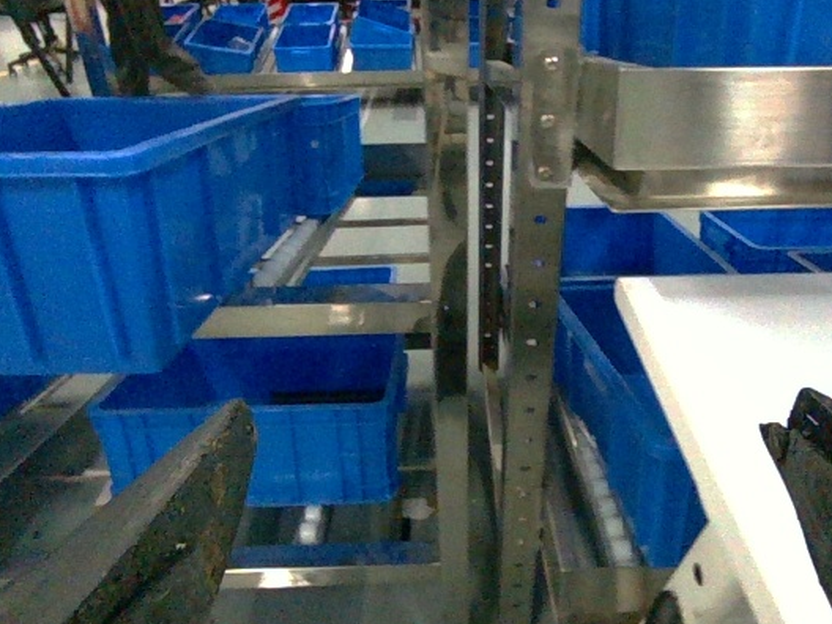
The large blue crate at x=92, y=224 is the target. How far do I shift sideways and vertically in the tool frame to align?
You'd move 264 mm left and 118 mm down.

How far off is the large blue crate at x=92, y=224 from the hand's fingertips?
Close to 433 mm.

